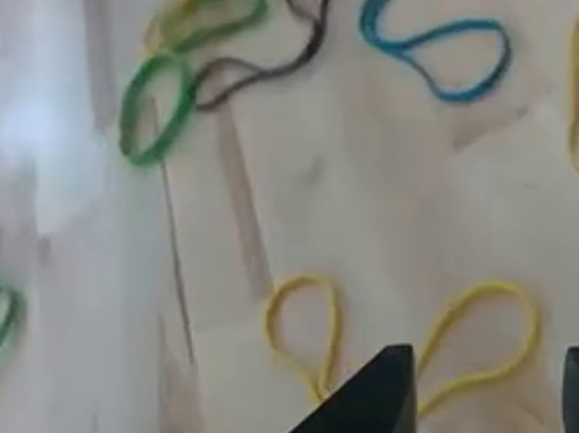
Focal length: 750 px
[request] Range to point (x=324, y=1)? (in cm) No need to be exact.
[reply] 36 cm
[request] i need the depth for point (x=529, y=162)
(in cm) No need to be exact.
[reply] 26 cm
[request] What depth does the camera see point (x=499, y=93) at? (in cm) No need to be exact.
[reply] 28 cm
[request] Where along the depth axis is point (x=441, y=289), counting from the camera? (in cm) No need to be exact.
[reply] 26 cm
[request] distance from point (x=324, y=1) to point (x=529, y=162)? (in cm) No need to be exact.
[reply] 15 cm
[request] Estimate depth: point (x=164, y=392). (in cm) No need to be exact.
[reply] 32 cm
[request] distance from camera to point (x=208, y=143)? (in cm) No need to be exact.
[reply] 37 cm
